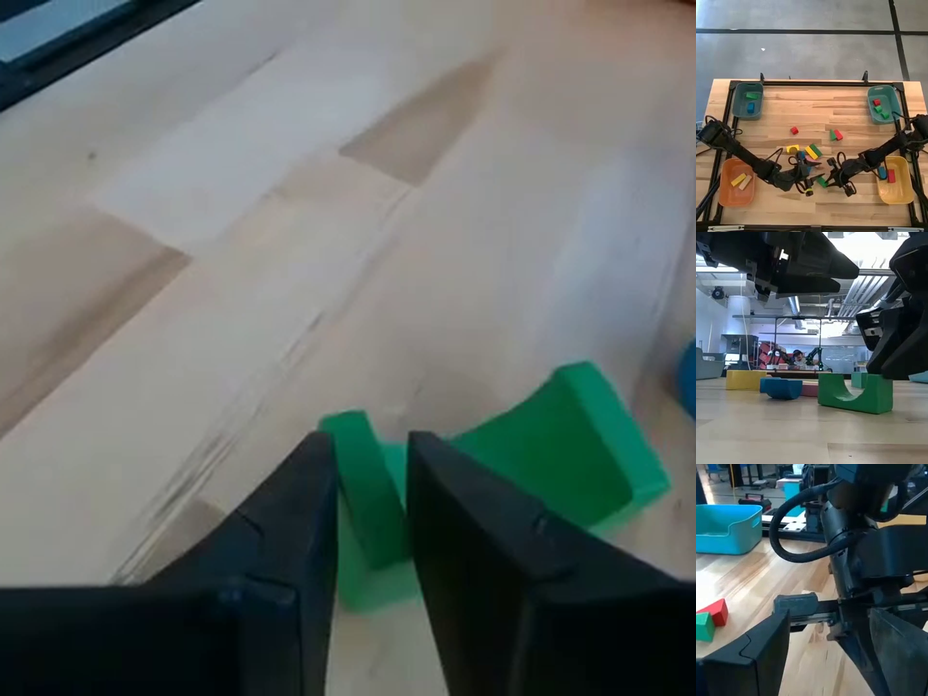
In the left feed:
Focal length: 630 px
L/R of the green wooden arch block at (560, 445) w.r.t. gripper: right
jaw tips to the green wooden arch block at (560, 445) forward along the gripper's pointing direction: 9 mm
